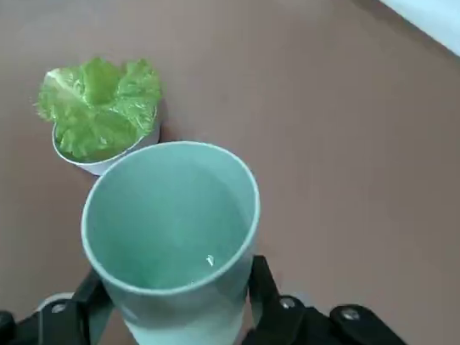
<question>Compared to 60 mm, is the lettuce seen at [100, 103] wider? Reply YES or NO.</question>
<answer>YES</answer>
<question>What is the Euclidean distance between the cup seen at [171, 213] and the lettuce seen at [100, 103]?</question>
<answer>approximately 226 mm</answer>
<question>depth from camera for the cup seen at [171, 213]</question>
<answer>approximately 170 mm</answer>
